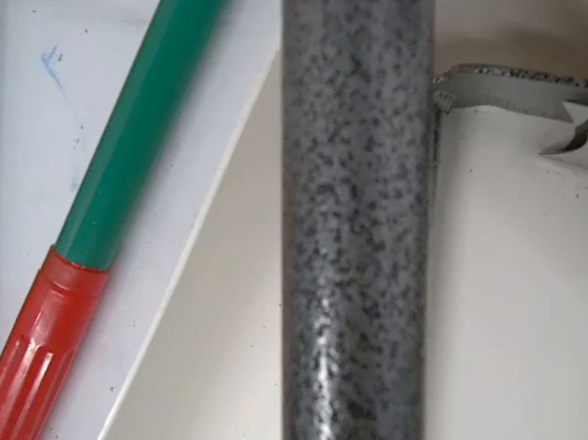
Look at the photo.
Of the two, pixel (x=174, y=81) and the small hoe at (x=354, y=179), which is closest to the camera? Answer: Closer: the small hoe at (x=354, y=179)
Depth reading at pixel (x=289, y=366)? Answer: Close to 7.5 centimeters.
Say the depth of pixel (x=509, y=407). Answer: Depth: 18.7 centimeters.
Which is the more distant of pixel (x=372, y=151) and pixel (x=156, y=97)? Answer: The more distant is pixel (x=156, y=97).
If I'm looking through this camera, how far away is pixel (x=393, y=46)? Answer: 7.1 centimeters from the camera.
Checking: how far is pixel (x=211, y=18) from my camera right now? Answer: The camera is 20.6 centimeters from pixel (x=211, y=18).
So how far is pixel (x=156, y=97) from pixel (x=174, y=81)? Answer: Roughly 0.9 centimeters in a straight line.
